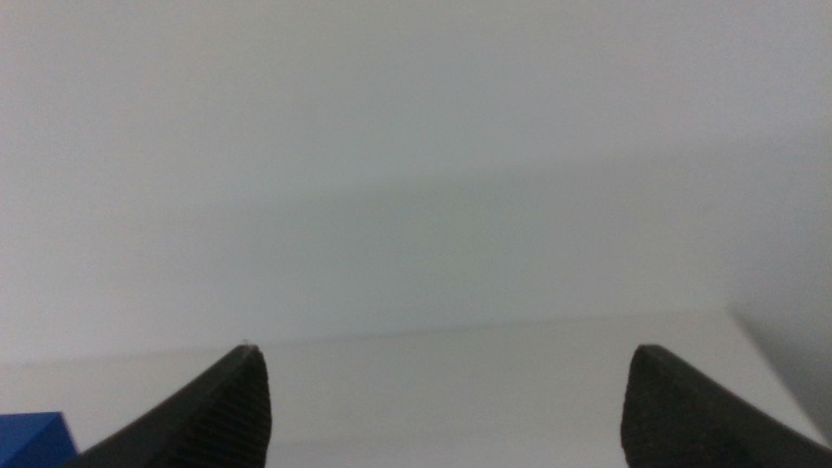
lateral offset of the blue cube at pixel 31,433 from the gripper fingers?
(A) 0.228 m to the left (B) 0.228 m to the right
A
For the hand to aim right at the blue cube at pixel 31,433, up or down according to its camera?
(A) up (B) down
B
